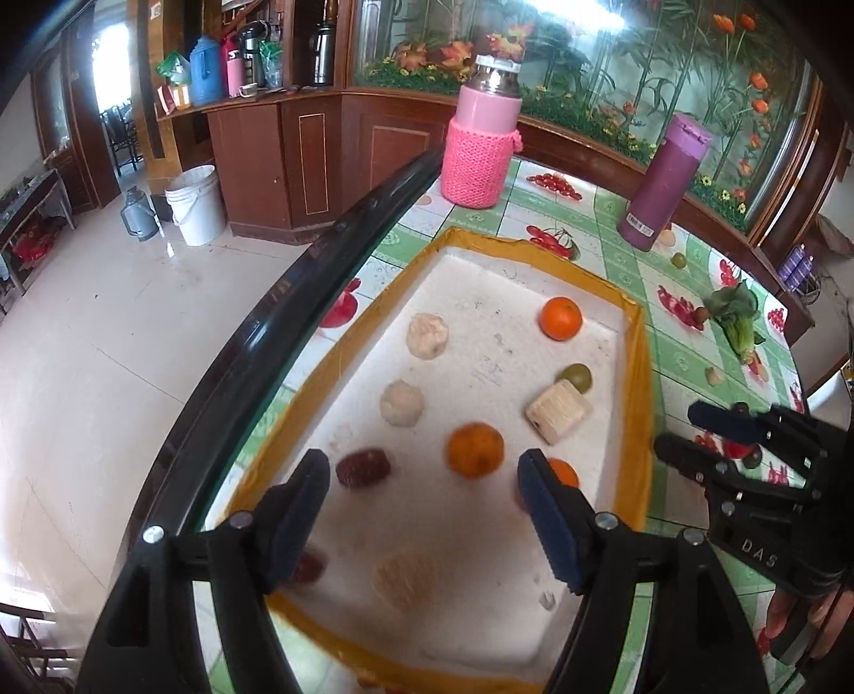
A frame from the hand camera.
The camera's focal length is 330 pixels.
Of the dark red fruit located at (364,468) and the white tray located at (638,369), the one with the larger depth is the white tray.
In reality, the orange located at (475,449) is 3.3 cm wide.
